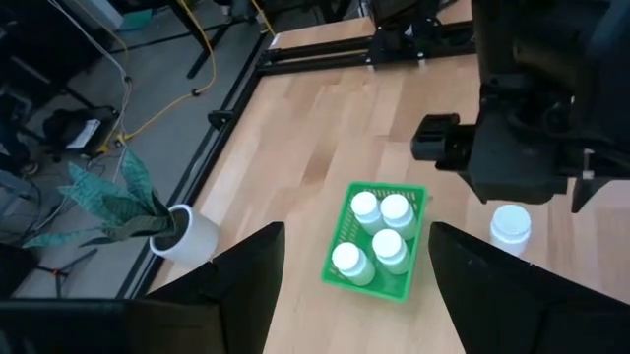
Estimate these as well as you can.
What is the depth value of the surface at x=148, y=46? I'd say 409.3 cm.
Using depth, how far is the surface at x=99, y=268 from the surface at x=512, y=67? Best guess: 252.6 cm.
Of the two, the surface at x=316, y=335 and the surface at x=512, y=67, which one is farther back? The surface at x=316, y=335 is more distant.
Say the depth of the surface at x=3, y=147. Somewhere near 284.7 cm.
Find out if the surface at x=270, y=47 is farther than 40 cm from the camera yes
